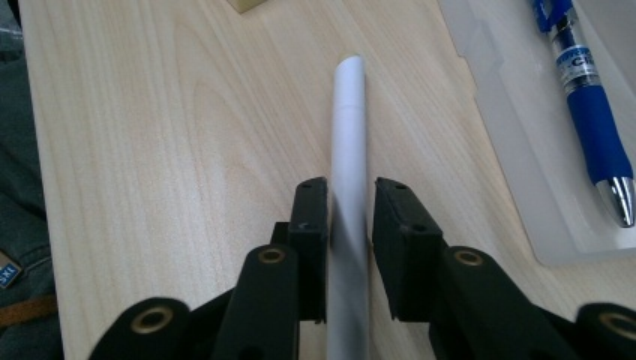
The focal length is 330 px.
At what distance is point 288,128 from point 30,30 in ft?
0.452

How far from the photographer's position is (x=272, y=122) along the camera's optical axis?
135 millimetres

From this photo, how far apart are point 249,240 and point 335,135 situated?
1.95 inches

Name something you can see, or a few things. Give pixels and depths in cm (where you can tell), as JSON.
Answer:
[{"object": "white pen", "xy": [348, 150], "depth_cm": 11.9}, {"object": "clear case", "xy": [518, 150]}, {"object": "blue pen", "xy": [585, 96], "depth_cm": 12.5}, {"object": "bench", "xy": [150, 150], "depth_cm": 13.1}, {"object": "small tan block", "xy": [248, 3]}]

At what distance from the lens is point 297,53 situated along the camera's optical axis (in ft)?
0.491

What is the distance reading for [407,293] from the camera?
69 mm

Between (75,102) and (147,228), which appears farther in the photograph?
(75,102)

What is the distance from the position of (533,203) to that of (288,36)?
0.411ft

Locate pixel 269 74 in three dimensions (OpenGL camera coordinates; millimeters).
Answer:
(-21, 47, -145)

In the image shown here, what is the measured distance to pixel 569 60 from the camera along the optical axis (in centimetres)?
13.3

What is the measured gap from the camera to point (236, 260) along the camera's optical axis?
11.4 centimetres

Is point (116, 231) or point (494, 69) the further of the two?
point (494, 69)

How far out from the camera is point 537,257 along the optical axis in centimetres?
11.3

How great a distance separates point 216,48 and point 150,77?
0.032 meters

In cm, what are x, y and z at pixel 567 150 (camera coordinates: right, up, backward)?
(10.0, 1.2, -12.9)

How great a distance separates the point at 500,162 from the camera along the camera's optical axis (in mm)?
127

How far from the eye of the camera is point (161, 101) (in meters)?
0.140

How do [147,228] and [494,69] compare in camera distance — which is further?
[494,69]
